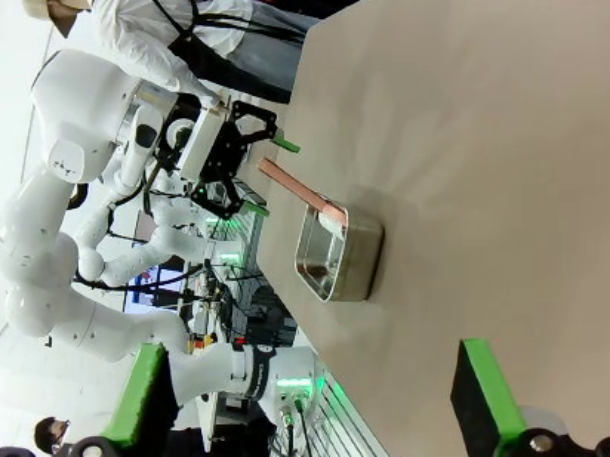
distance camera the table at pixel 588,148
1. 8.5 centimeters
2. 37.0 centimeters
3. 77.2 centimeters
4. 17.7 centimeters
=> 2. 37.0 centimeters
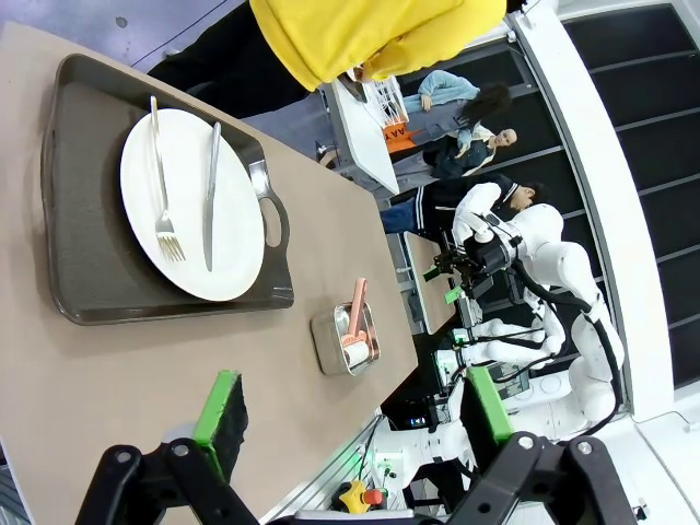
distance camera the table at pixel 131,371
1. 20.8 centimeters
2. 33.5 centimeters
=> 2. 33.5 centimeters
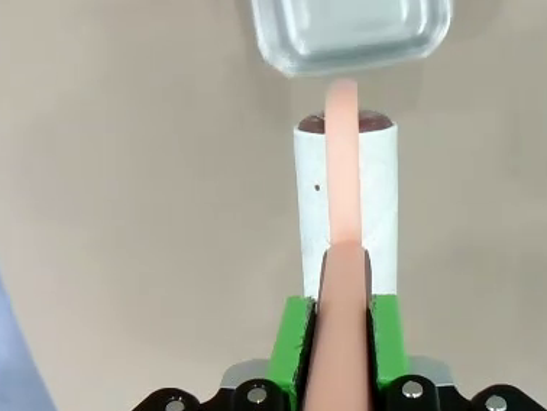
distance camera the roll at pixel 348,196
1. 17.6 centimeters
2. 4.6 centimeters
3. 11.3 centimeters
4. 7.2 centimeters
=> 1. 17.6 centimeters
